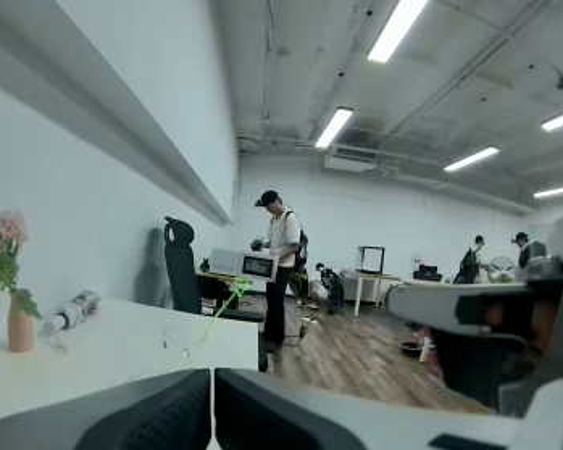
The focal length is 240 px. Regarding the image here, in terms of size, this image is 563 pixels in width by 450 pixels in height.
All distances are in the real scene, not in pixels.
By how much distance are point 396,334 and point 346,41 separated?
3.863 m

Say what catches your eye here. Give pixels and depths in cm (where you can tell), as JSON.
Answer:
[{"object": "person", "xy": [284, 268], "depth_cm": 264.8}, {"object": "cup", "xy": [173, 341], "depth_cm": 38.1}, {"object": "stick", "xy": [223, 305]}]

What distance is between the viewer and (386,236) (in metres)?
5.513

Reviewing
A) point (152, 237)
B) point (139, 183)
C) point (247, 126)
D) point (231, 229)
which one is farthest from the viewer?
point (231, 229)

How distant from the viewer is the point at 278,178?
537.3cm

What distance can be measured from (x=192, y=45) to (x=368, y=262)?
4.399 meters

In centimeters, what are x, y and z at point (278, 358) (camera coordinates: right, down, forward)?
(2.1, 127.2, 216.7)

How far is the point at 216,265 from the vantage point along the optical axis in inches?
87.75

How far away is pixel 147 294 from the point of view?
1.222 meters

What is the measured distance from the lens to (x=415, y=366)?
2.321 metres

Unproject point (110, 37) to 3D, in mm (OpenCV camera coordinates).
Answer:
(-419, -533, 466)

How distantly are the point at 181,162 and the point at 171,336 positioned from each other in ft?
3.862

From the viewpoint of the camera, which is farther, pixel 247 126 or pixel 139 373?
pixel 247 126

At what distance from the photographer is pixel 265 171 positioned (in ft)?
17.634

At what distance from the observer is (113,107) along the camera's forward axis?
701 millimetres

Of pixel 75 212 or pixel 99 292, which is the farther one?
pixel 99 292

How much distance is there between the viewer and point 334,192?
547.2 cm

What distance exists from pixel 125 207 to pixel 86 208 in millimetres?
283
